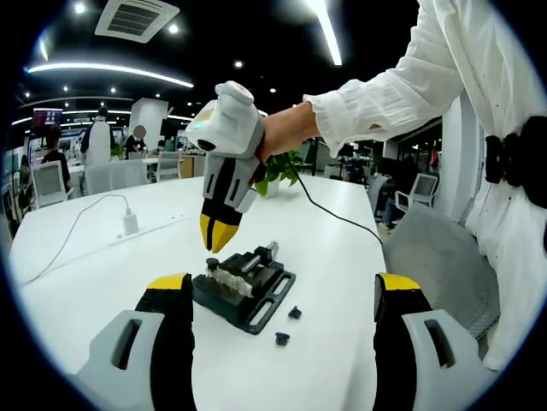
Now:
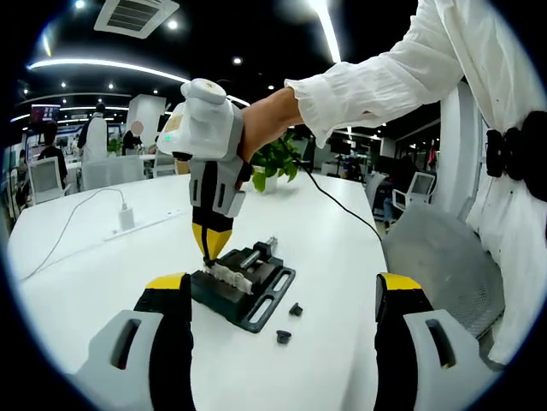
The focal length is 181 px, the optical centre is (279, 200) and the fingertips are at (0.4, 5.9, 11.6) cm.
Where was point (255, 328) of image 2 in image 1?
[255, 330]
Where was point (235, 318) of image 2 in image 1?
[236, 321]
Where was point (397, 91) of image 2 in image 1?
[401, 106]
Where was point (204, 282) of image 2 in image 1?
[206, 285]
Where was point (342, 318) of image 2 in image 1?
[341, 321]
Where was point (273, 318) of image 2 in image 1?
[273, 321]
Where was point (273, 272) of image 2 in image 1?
[274, 276]
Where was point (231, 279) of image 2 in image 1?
[232, 283]
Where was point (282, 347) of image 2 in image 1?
[281, 348]
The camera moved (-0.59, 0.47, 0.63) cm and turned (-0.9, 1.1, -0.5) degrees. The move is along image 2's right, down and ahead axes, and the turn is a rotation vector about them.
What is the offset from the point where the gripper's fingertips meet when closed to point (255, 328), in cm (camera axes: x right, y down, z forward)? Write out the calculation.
Same point in image 1: (255, 330)
Lens distortion: too large to triangulate
Estimated depth ≈ 18.1 cm
Right of the camera ≈ -2.9 cm
Down from the camera ≈ 15.9 cm
From the fingertips = (right, down, depth) − fingertips = (-2.9, 15.9, 18.1) − (0.4, 5.9, 11.6) = (-3.3, 10.0, 6.5) cm
Between the fingers? no
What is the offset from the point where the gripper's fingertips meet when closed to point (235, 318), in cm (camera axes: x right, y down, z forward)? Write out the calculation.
Same point in image 1: (236, 321)
Lens distortion: too large to triangulate
Estimated depth ≈ 18.5 cm
Right of the camera ≈ -5.5 cm
Down from the camera ≈ 14.8 cm
From the fingertips = (right, down, depth) − fingertips = (-5.5, 14.8, 18.5) − (0.4, 5.9, 11.6) = (-5.9, 8.9, 6.9) cm
Between the fingers? no
